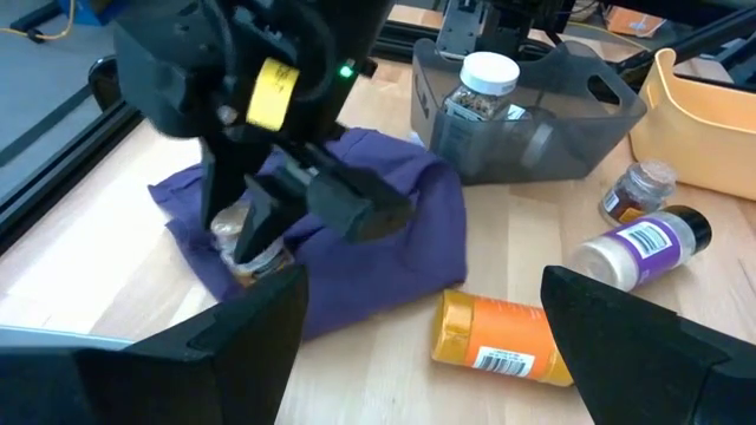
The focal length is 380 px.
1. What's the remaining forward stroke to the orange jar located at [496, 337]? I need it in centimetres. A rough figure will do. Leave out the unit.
10
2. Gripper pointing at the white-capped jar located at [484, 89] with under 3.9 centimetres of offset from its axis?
no
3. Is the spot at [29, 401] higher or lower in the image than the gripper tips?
lower
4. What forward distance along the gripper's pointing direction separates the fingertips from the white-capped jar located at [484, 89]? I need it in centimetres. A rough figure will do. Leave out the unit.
22
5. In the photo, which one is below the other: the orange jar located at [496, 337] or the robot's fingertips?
the orange jar located at [496, 337]
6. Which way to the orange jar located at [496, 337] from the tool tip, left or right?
right
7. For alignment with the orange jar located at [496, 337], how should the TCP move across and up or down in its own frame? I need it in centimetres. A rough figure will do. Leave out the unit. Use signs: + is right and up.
(6, -9)
